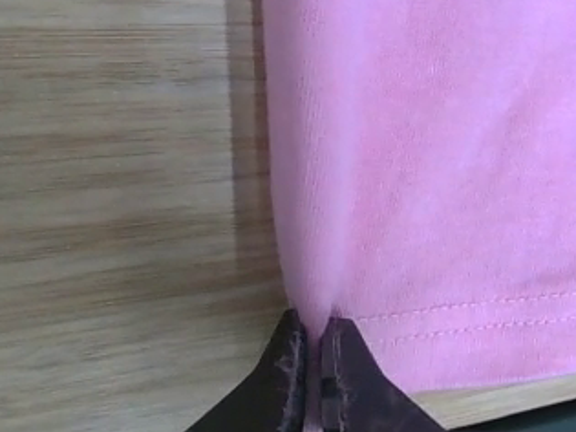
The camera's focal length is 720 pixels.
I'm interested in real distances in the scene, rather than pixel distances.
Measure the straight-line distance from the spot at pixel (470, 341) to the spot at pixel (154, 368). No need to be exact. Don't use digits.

Seven centimetres

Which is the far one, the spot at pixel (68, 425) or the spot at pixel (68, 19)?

The spot at pixel (68, 425)

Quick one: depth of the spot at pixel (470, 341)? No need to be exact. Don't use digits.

Sixteen centimetres

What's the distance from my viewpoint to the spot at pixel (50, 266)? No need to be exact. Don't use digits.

Thirteen centimetres

